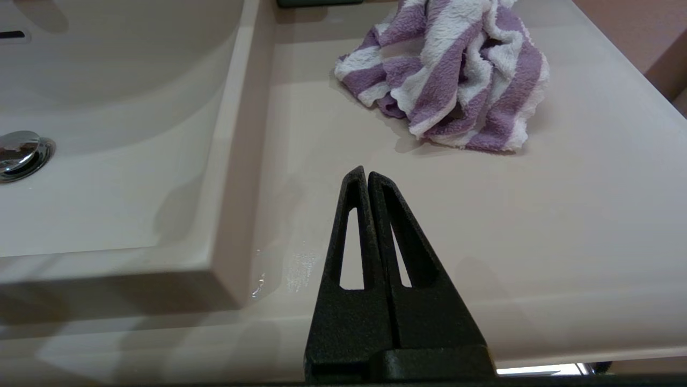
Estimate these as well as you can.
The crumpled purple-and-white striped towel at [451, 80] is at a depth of 0.241 m.
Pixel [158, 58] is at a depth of 0.383 m.
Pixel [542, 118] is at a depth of 0.288 m.
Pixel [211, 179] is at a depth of 0.221 m.
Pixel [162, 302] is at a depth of 0.207 m.
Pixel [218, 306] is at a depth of 0.212 m.
